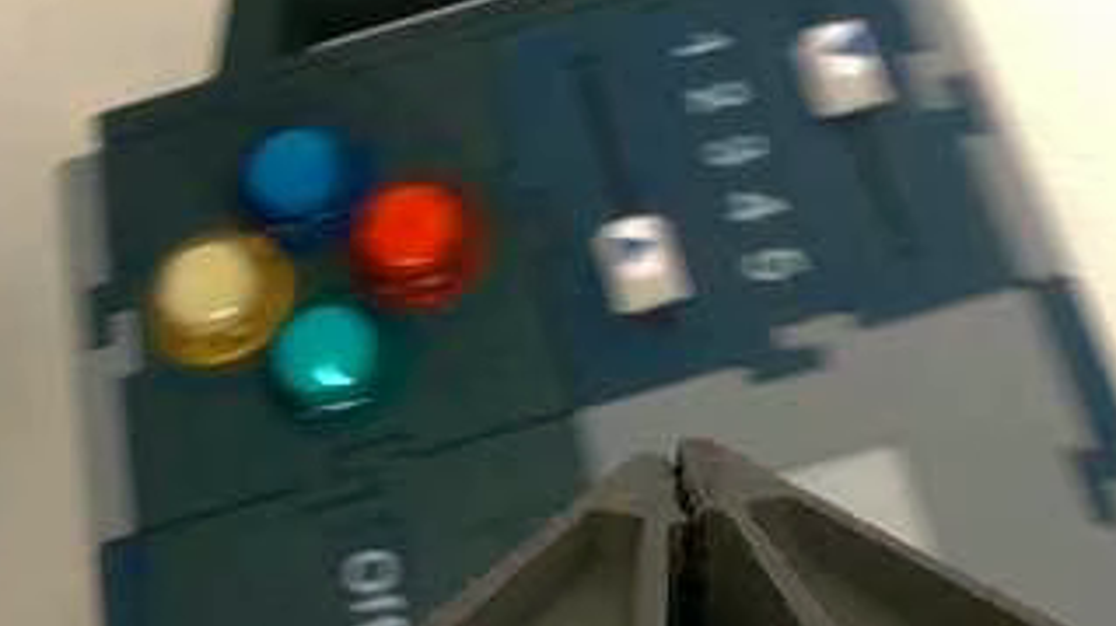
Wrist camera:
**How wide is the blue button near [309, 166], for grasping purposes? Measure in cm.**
2.8 centimeters

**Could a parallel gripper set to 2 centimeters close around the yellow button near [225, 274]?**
no

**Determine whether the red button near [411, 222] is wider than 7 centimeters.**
no

